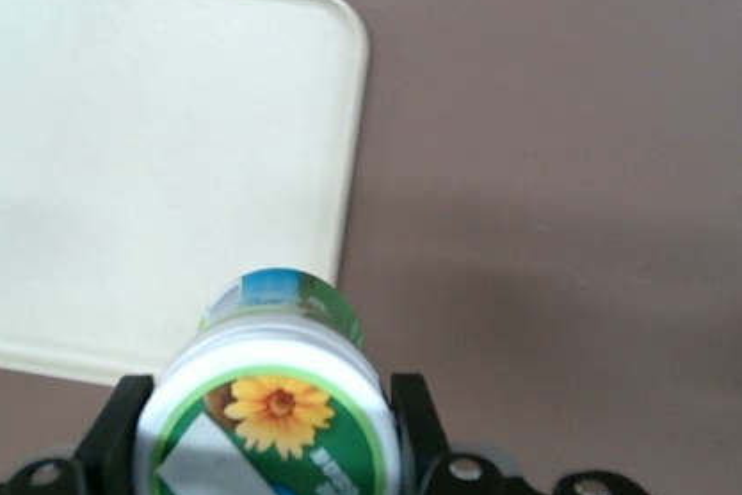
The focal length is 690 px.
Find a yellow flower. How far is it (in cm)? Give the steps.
Location: (280, 410)
Edge pixels: (234, 402), (321, 428)
Apparent size = sqrt((321 - 234)^2 + (428 - 402)^2) = 91 px
Actual size: about 1.7 cm
Distance = focal length * actual size / apparent size = 690 * 1.7 / 91 = 12.9 cm
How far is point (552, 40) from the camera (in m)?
0.408
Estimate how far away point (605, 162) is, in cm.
41.8
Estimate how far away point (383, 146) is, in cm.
42.5
